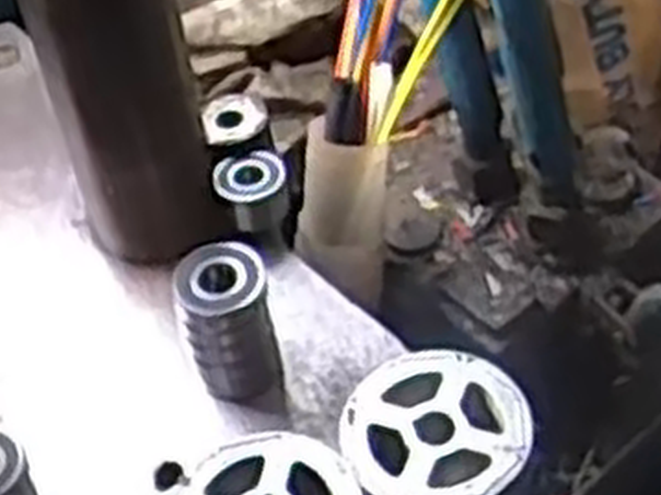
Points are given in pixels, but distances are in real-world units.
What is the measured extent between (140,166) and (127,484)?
14.5cm

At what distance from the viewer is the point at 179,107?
63.6cm

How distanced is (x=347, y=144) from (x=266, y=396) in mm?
165

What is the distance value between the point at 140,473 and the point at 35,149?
0.721ft

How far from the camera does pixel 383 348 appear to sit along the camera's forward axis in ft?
2.075

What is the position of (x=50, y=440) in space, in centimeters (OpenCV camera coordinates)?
(-12.5, 8.6, 62.3)

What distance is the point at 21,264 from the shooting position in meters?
0.694

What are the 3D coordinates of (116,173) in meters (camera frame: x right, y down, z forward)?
(-0.098, -0.034, 0.642)

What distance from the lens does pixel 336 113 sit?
0.732 m

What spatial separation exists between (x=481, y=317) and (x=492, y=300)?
14 millimetres

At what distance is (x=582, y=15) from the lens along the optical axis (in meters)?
1.190

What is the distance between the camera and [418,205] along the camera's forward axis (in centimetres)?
80.9

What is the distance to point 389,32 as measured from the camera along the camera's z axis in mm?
728

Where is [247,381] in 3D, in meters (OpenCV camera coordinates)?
(-0.036, 0.060, 0.616)

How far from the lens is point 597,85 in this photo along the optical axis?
1.208 meters

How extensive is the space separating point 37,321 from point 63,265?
1.41 inches

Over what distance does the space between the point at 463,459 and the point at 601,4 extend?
2.378 feet

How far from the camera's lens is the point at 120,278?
68.6 cm
